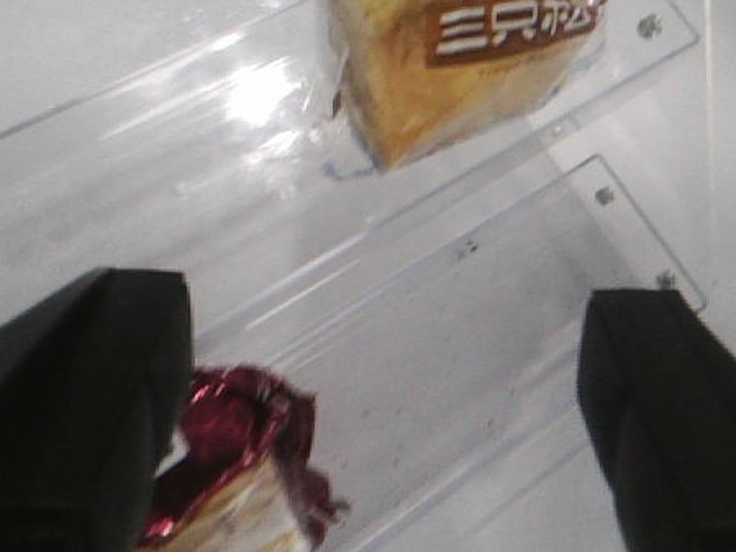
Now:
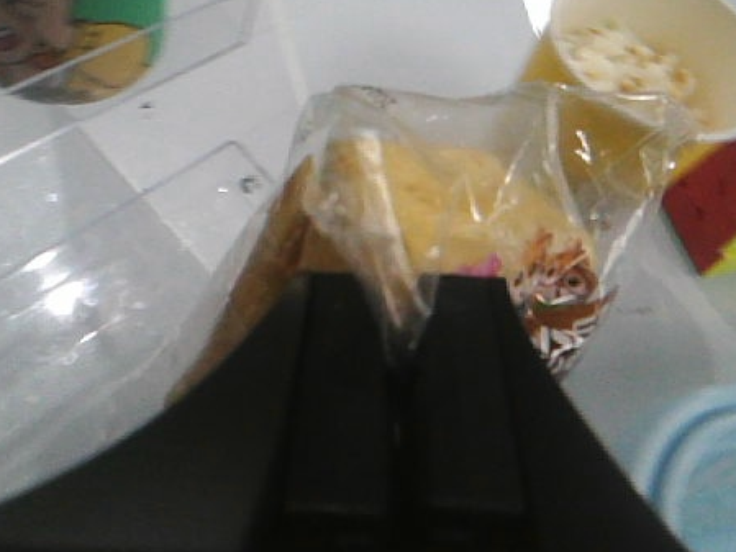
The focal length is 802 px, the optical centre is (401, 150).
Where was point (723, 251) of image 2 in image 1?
out of view
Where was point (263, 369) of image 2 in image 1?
on the gripper
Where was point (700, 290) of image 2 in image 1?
out of view
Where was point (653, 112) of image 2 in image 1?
out of view
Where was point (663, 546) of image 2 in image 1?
on the gripper
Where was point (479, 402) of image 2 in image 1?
on the gripper
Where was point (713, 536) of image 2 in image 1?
out of view
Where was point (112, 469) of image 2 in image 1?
on the gripper
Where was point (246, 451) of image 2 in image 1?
on the gripper
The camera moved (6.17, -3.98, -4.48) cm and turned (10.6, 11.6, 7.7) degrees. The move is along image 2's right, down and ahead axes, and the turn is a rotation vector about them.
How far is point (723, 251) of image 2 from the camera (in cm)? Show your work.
In image 1: out of view, so can't triangulate
Depth by eye: about 51.3 cm
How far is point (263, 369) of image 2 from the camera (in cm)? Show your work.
In image 1: it moves with the camera, so can't triangulate
Depth by eye: about 8.9 cm
